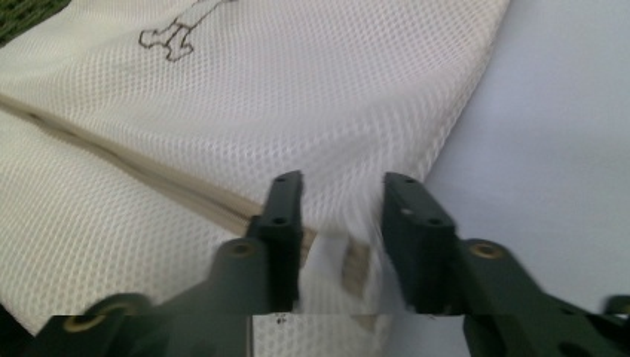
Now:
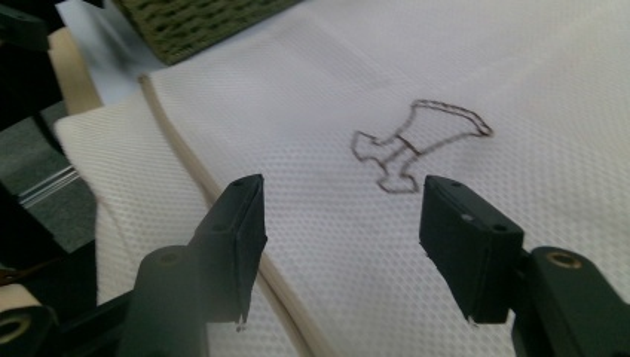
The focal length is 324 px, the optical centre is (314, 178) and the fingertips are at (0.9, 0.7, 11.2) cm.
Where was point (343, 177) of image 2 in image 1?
[137, 63]
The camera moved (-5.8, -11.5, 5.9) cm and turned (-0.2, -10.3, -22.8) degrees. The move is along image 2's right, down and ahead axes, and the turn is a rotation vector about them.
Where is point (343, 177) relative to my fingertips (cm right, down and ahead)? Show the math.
In image 1: (137, 63)
Lens distortion: small
With the camera's turn undone = (137, 63) rotated by (0.2, 10.3, 22.8) degrees = (258, 24)
Parallax in y = 24 - 177 = -153 px
Pixels from centre = 24 - 178 = -154 px
Depth = (focal length * move down - pixels from centre * move ahead) / parallax = (324 * (-11.5) - (-154) * 5.9) / (-153) = (-3726 - (-908.6)) / (-153) = -2817.4 / (-153) = 18.4 cm
Right of the camera = (x - centre x) * depth / focal length = (343 - 314) * 18.4 / 324 = 1.6 cm
Down from the camera = (y - centre y) * depth / focal length = (177 - 178) * 18.4 / 324 = -0.1 cm
Offset = (right, down, depth) - fingertips = (1.6, -0.1, 18.4) - (0.9, 0.7, 11.2) = (0.7, -0.8, 7.2) cm
Between the fingers? no
